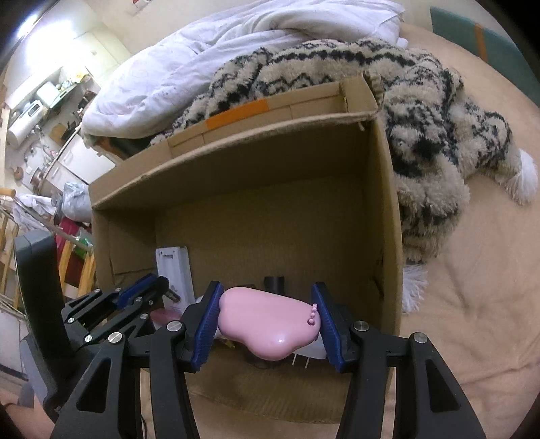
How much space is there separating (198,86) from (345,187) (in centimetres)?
38.2

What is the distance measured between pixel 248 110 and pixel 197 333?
27.5cm

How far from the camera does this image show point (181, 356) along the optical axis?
0.211ft

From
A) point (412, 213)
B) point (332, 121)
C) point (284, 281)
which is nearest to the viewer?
point (332, 121)

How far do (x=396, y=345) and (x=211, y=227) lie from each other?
20.6 centimetres

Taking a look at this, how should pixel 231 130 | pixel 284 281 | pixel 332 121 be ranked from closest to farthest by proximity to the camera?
pixel 332 121
pixel 284 281
pixel 231 130

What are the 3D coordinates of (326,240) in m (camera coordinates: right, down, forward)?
(0.049, 0.007, 0.181)

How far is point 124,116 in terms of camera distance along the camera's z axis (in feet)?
1.040

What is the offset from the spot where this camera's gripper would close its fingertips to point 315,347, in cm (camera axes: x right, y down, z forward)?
(3.5, 5.8, 2.0)

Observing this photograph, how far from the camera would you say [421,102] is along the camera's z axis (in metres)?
0.156

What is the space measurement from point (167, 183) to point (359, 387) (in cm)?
18.0

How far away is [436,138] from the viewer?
149 mm

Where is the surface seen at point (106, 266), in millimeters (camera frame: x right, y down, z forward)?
(-194, 41, 185)

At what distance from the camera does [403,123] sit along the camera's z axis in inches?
6.32

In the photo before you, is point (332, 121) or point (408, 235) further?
point (408, 235)

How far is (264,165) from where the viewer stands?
0.144m

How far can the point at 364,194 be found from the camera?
160 mm

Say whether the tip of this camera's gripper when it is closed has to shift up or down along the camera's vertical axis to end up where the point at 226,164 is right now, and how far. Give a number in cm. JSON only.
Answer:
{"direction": "up", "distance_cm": 8.3}

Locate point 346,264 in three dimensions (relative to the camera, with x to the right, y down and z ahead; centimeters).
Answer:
(6.7, 2.8, 17.3)

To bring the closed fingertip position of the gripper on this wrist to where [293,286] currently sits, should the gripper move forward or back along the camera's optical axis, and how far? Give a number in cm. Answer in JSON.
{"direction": "forward", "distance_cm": 6.3}

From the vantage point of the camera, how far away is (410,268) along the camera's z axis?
0.182m

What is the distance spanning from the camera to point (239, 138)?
10.3cm

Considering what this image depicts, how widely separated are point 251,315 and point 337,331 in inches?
1.79

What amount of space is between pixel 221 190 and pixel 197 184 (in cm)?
3.4

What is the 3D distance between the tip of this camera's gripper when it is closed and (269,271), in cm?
7.3

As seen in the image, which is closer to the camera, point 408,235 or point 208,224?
point 408,235

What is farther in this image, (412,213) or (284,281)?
(284,281)
